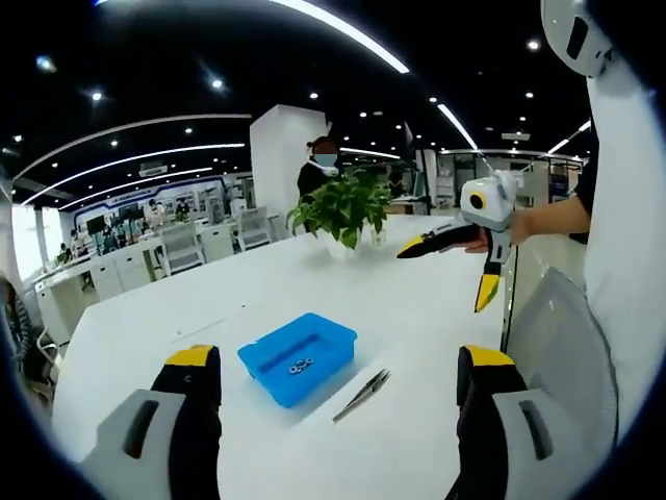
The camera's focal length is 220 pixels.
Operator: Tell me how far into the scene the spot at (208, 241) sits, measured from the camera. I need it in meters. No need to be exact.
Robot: approximately 2.36 m
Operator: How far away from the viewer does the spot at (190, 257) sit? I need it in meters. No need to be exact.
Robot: approximately 2.10 m
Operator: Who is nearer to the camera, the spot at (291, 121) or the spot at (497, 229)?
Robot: the spot at (497, 229)
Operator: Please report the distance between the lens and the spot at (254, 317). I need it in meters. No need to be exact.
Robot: approximately 0.50 m
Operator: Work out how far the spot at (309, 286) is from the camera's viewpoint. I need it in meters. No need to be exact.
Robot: approximately 0.65 m
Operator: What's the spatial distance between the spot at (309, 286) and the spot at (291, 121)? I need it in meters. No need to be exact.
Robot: approximately 3.42 m
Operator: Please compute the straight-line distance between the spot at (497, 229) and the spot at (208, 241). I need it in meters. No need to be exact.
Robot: approximately 2.78 m
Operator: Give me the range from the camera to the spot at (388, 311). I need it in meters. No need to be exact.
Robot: approximately 0.48 m
